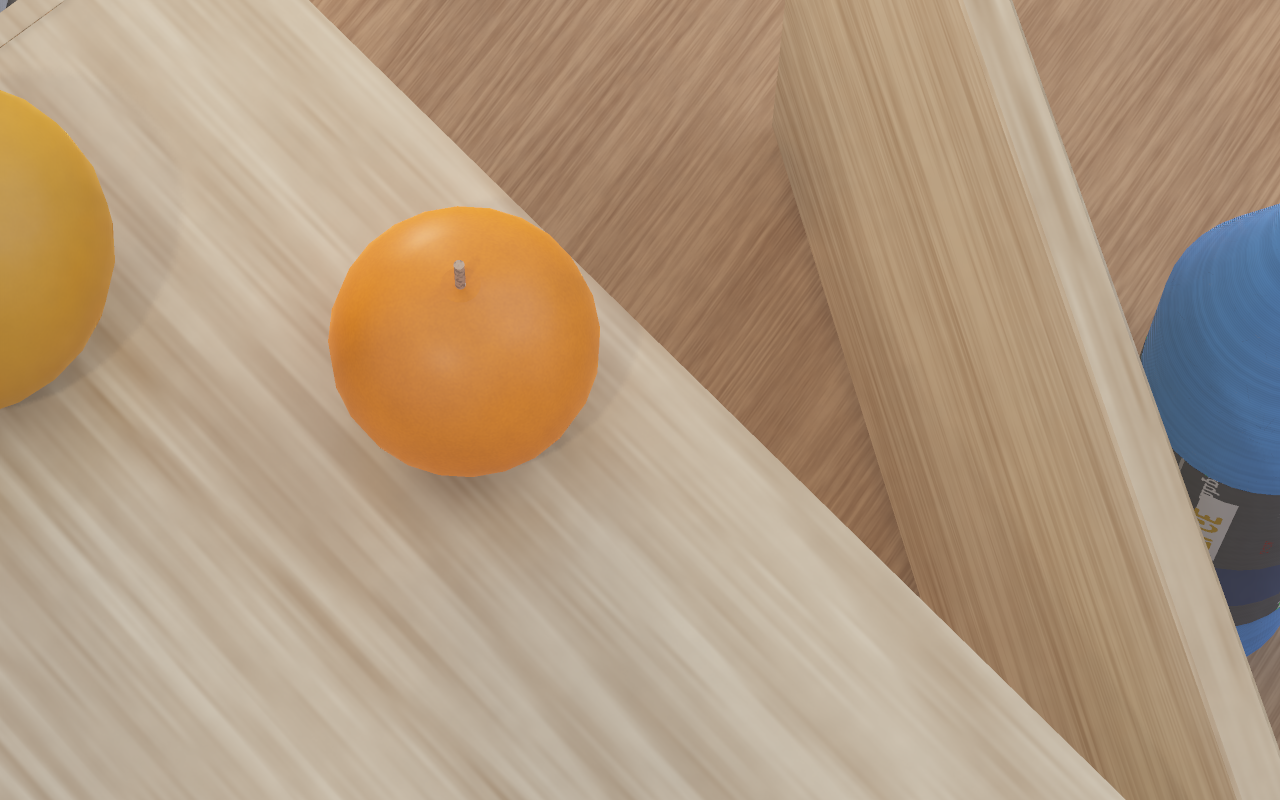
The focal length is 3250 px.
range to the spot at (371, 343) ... 763 mm
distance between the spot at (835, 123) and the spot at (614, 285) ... 126 mm
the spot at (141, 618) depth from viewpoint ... 788 mm
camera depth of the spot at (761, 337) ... 1147 mm
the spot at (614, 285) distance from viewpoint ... 1155 mm
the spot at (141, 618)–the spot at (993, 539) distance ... 292 mm
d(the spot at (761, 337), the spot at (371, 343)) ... 399 mm
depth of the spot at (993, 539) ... 972 mm
